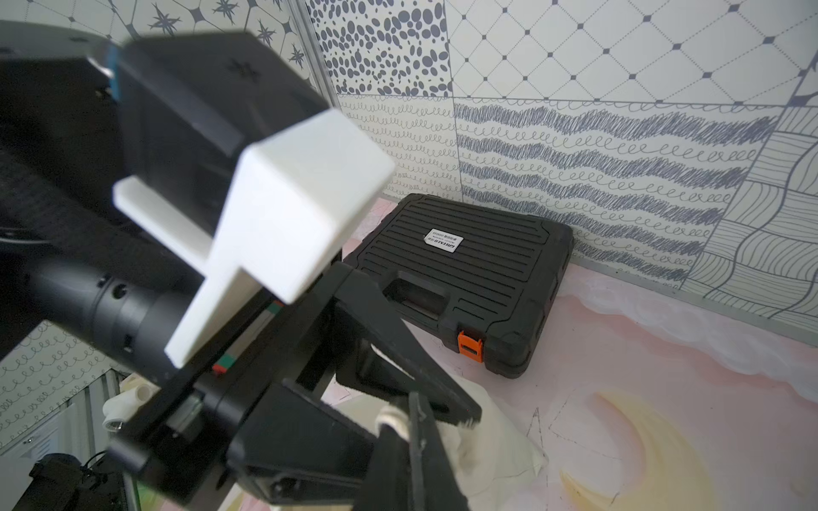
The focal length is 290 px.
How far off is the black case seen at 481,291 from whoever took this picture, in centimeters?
~44.6 cm.
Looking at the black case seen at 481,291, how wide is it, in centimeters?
~35.8 cm.
